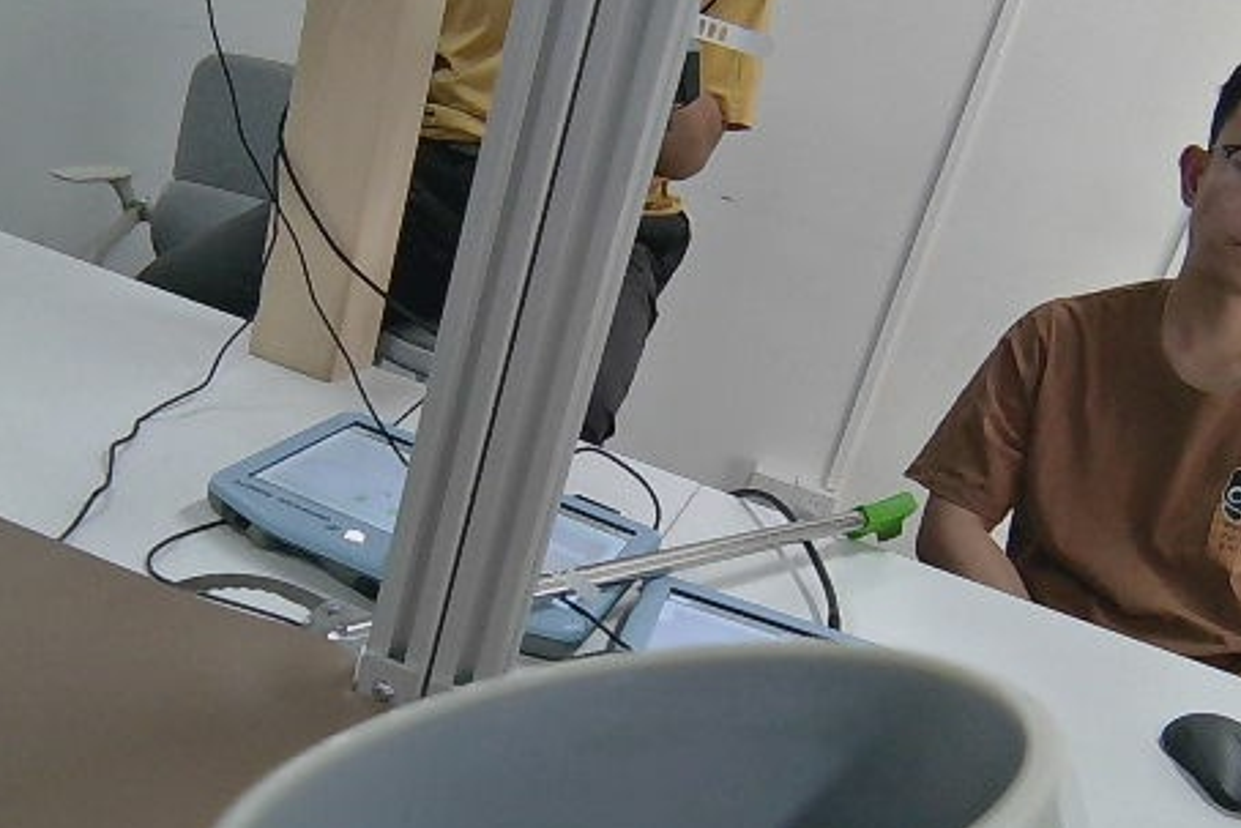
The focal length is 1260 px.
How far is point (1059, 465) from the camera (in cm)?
147.2
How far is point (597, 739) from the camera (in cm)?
16.1
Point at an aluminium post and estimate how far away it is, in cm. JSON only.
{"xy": [534, 269], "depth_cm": 48.7}
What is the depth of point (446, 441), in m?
0.519
